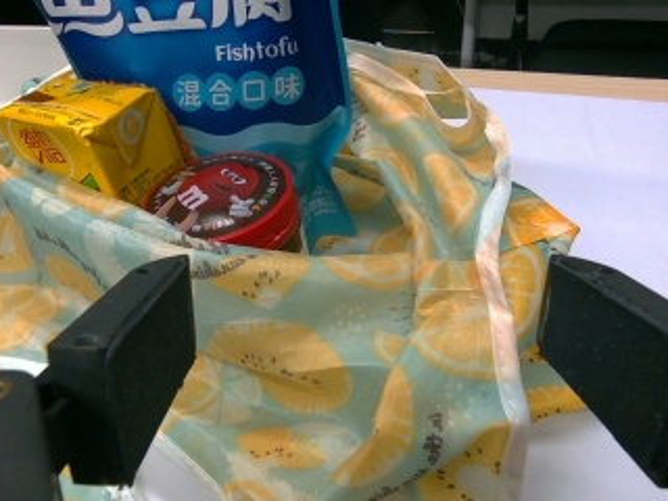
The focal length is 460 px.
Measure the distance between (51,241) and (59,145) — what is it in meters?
0.04

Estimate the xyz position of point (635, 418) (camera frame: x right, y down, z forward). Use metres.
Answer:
(0.048, 0.027, 0.073)

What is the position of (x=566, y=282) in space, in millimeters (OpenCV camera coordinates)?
(45, 6, 88)

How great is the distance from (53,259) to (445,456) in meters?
0.17

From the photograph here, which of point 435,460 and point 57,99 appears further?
point 57,99

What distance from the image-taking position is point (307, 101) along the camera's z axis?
207 millimetres

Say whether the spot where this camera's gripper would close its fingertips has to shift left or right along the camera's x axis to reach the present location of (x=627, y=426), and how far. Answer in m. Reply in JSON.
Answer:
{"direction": "right", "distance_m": 0.042}

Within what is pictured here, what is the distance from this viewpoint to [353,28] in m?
1.82

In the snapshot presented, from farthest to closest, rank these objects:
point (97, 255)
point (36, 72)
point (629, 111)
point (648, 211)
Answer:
point (36, 72), point (629, 111), point (648, 211), point (97, 255)

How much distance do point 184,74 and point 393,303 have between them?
13.8 centimetres

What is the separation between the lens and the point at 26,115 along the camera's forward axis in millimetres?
186

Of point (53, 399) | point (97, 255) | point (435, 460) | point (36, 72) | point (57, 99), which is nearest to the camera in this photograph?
point (53, 399)

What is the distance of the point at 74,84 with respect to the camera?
0.675ft

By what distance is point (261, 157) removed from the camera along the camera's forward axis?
0.21 m

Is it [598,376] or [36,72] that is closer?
[598,376]

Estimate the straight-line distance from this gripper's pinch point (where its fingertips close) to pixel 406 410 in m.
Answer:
0.04

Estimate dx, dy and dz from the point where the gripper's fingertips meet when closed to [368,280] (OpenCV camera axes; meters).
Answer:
(0.005, 0.004, 0.041)

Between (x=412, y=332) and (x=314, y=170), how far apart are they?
120 millimetres

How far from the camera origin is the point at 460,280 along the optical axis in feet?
0.50

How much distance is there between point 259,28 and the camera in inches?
7.32

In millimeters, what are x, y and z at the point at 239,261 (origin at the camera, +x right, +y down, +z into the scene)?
(-30, 4, 145)

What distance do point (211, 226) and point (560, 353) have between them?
125mm

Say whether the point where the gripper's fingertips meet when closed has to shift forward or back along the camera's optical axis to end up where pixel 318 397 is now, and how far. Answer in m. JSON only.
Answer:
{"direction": "forward", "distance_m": 0.037}

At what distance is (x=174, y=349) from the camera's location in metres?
0.09

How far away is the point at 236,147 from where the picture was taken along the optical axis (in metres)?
0.21

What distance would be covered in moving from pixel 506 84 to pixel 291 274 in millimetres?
365

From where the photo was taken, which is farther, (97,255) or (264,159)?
(264,159)
